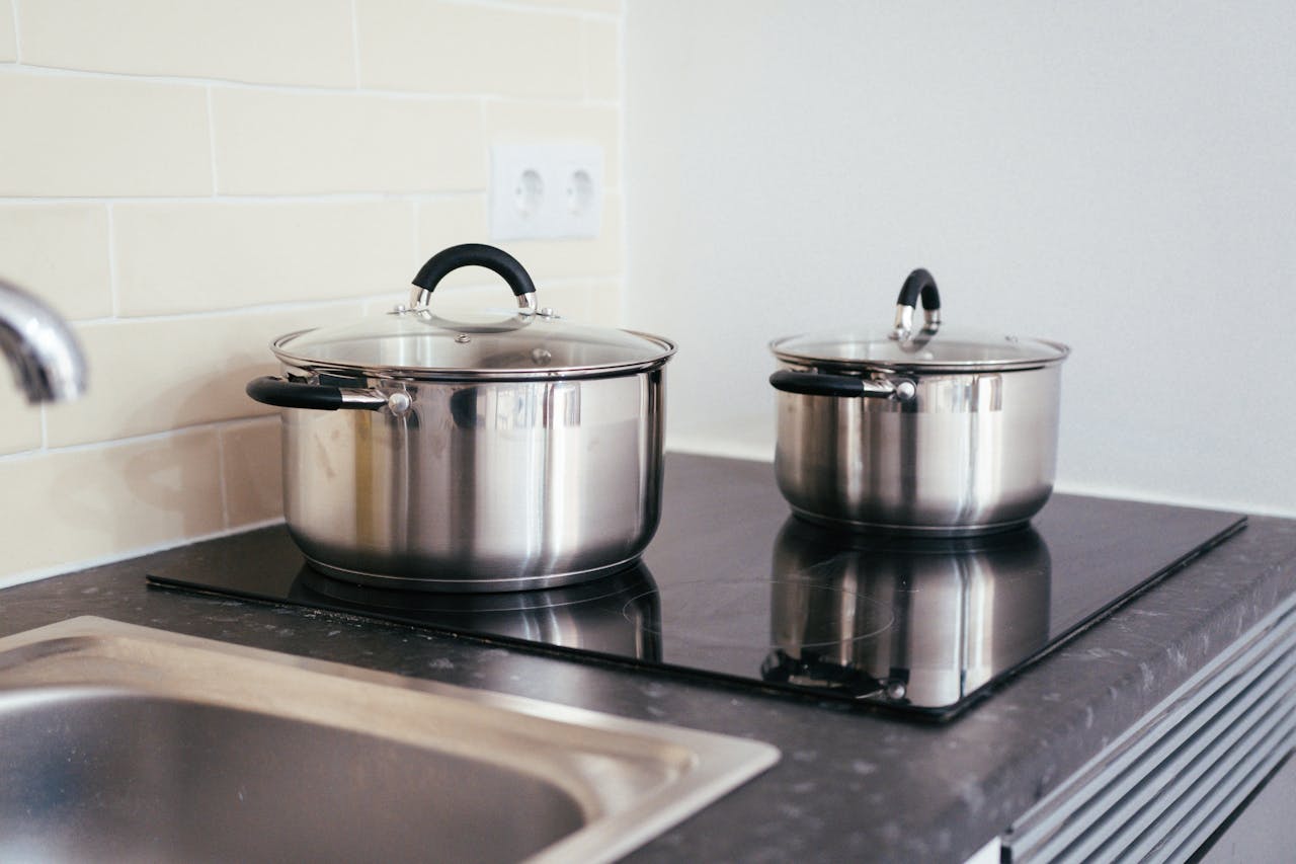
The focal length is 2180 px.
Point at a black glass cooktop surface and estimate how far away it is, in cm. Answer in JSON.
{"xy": [786, 595], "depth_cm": 138.6}
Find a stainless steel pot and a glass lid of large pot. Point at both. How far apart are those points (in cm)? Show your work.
Stainless steel pot: at (470, 443), depth ≈ 132.9 cm
Glass lid of large pot: at (471, 333), depth ≈ 139.3 cm
Offset in the image plane ≈ 6.9 cm
Depth offset = 139.3 - 132.9 = 6.4 cm
Straight-line distance = √(offset in the image plane² + depth offset²) = √(6.9² + 6.4²) = 9.4 cm
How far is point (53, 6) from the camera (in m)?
1.406
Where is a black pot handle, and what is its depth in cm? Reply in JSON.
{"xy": [323, 396], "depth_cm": 132.3}
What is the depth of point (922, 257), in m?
1.794
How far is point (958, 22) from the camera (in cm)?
175.1
